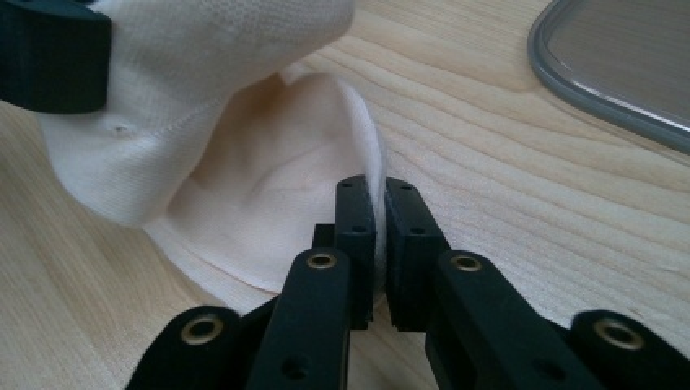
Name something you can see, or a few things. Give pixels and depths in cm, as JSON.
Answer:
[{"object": "sock", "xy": [269, 186], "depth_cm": 11.4}]

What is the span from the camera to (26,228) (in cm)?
13.2

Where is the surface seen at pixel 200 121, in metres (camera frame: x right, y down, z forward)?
(-0.032, -0.016, 0.078)

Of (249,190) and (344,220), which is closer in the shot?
(344,220)

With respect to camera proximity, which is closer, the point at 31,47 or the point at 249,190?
the point at 31,47

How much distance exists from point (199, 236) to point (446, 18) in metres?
0.147

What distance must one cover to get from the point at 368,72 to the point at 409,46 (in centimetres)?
2.4

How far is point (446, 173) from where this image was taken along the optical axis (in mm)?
123

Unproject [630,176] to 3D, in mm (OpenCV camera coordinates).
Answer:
(93, -6, 114)

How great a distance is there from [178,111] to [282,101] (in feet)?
0.215

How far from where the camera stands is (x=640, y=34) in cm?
14.4

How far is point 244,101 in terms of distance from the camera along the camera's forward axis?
13.5cm

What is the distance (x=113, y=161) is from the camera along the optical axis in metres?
0.085

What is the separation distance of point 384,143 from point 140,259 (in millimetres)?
93

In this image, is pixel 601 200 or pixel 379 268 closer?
pixel 379 268

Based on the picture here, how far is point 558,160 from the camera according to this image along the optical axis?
12.0cm

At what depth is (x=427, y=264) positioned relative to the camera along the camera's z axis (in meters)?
0.074

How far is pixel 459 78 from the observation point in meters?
0.145
